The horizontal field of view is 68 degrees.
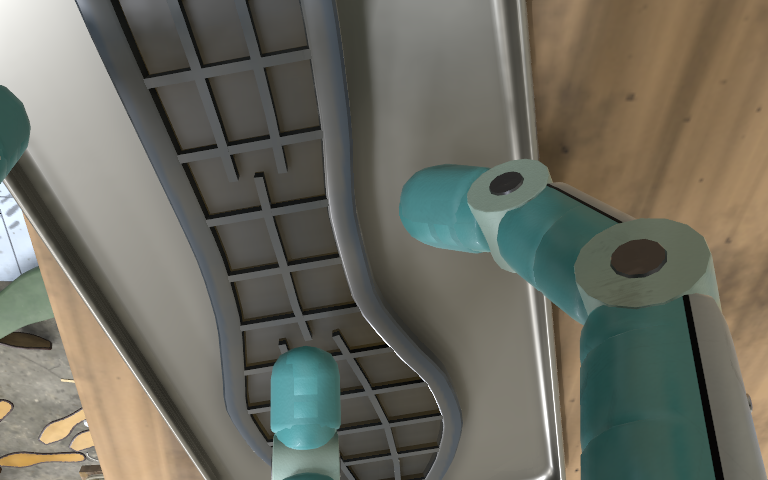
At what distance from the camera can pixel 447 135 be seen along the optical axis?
16.9cm

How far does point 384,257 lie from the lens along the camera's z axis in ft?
0.628

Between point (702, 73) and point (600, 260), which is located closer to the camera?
point (600, 260)

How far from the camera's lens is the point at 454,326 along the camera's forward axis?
8.27 inches

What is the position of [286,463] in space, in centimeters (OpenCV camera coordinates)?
(-2.4, 5.4, 13.7)

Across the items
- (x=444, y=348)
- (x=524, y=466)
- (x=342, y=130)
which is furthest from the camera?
(x=524, y=466)

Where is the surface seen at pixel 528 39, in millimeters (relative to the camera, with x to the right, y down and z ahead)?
(37, -52, 147)

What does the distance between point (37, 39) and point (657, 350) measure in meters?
0.160

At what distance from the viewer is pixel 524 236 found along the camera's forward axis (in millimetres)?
96

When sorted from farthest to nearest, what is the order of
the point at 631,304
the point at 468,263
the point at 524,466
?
the point at 524,466 → the point at 468,263 → the point at 631,304

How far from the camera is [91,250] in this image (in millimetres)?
183

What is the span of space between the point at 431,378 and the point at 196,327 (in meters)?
0.087

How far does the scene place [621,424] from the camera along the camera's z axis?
6.2 centimetres

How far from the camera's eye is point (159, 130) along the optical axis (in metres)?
0.144

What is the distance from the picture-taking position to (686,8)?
0.156 m

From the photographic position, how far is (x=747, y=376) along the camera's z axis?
239mm

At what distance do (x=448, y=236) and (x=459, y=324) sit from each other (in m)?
0.100

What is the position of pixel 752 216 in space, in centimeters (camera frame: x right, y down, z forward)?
(12.7, -0.8, 19.5)

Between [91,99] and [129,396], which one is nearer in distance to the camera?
[91,99]

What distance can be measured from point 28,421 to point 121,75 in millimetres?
1684

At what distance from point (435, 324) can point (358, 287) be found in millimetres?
43

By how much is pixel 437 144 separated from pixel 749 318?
0.149 metres

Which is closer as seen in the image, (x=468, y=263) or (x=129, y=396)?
(x=468, y=263)
